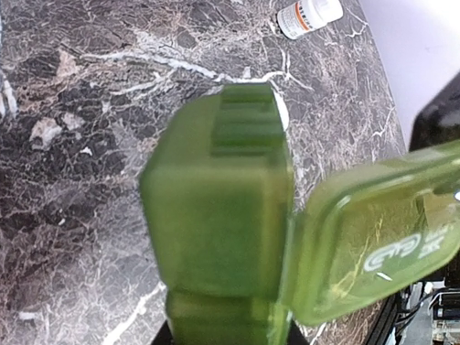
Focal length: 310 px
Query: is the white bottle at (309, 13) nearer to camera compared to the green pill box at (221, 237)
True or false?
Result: false
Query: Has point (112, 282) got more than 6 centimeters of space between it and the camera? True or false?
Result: true
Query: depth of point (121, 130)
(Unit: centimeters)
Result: From the viewpoint of this photo, point (121, 130) is 15.3 centimeters away.
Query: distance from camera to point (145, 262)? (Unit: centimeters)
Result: The distance from the camera to point (145, 262) is 15.3 centimeters.
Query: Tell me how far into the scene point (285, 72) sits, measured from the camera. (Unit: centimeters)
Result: From the lens, point (285, 72) is about 27.3 centimeters away.
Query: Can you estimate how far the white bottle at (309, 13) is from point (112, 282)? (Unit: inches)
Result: From point (112, 282) to the white bottle at (309, 13) it is 10.3 inches.
